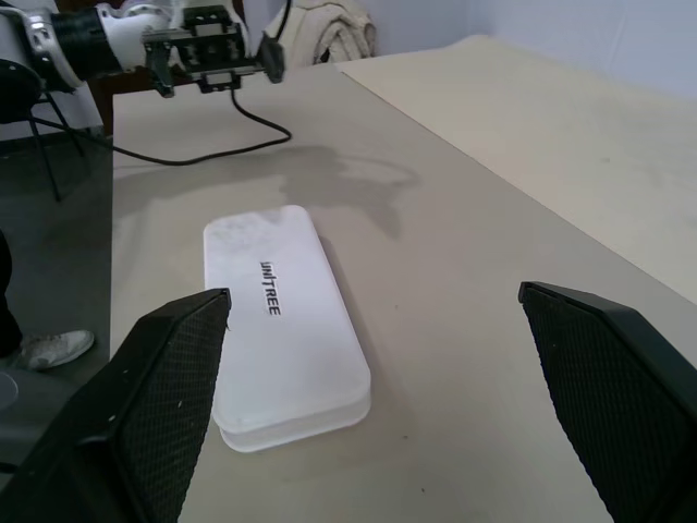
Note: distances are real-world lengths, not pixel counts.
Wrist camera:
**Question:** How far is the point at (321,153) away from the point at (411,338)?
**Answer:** Close to 29.6 cm.

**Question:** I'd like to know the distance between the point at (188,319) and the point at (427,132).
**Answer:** About 52.9 cm, straight-line.

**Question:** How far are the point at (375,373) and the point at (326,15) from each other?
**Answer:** That's roughly 116.1 cm.

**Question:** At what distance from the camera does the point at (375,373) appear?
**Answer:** Maybe 25.8 cm.

